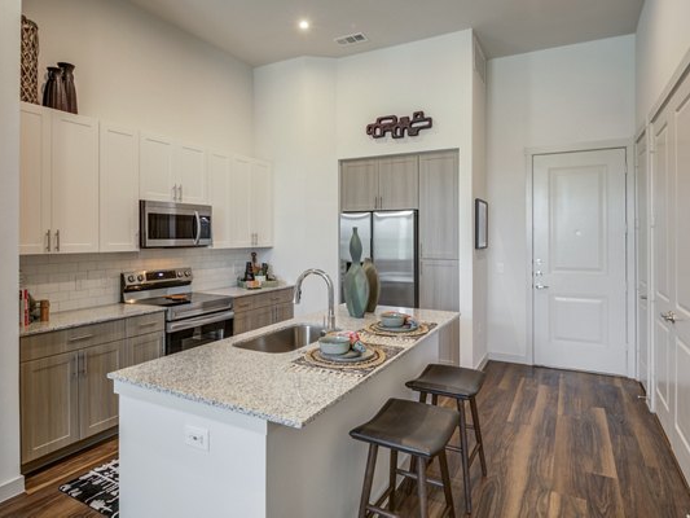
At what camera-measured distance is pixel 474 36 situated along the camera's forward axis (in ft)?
14.8

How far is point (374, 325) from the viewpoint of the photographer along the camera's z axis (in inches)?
108

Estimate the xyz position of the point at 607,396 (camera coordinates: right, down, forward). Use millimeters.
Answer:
(2425, 1272, 4085)

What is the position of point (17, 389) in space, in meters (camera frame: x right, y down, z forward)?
(-1.85, 0.73, 2.48)

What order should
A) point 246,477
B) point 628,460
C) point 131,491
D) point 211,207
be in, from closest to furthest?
point 246,477 → point 131,491 → point 628,460 → point 211,207

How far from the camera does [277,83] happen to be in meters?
5.21

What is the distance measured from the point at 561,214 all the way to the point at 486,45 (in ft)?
6.63

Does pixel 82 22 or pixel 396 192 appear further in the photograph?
pixel 396 192

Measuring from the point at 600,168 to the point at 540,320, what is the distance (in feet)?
5.77

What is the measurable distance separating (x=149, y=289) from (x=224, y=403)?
288 centimetres

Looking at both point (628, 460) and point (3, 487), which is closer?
point (3, 487)

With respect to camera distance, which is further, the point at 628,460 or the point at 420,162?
the point at 420,162

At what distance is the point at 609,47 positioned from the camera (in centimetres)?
465

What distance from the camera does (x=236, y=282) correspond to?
506 cm

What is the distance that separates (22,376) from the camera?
2.58 m

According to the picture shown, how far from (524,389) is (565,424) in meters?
0.81

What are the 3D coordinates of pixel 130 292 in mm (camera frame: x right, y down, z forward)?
(-1876, 288, 3845)

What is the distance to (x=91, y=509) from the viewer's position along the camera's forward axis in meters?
2.35

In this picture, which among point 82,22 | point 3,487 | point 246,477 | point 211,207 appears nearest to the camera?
point 246,477

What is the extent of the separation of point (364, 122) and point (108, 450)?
3.90 meters

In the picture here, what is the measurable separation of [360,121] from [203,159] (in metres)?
1.79

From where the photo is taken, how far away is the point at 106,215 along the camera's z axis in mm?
3398

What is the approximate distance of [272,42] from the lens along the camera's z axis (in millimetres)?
4680
